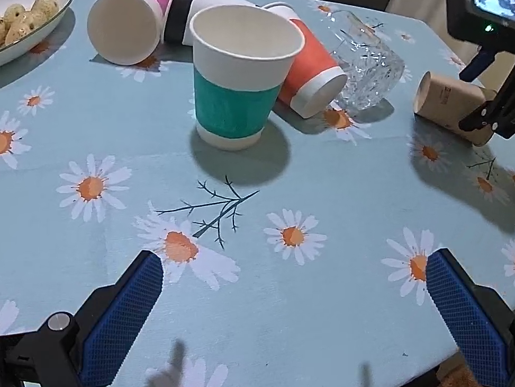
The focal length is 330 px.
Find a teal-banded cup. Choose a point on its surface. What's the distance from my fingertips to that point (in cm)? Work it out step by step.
Where the fingertips would meet: at (296, 248), depth ≈ 13.1 cm
Teal-banded cup: at (225, 77), depth ≈ 18.9 cm
Ahead = object depth - fingertip depth = 18.9 - 13.1 = 5.8 cm
Right of the fingertips ≈ -4.3 cm
Down from the fingertips ≈ -8.6 cm
Total distance = sqrt(ahead^2 + right^2 + down^2) = sqrt(5.8^2 + (-4.3)^2 + (-8.6)^2) = 11.2 cm
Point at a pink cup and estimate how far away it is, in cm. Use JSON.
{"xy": [125, 22], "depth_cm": 24.8}
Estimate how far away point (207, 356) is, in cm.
15.4
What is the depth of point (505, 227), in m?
0.289
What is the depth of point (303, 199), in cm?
24.2
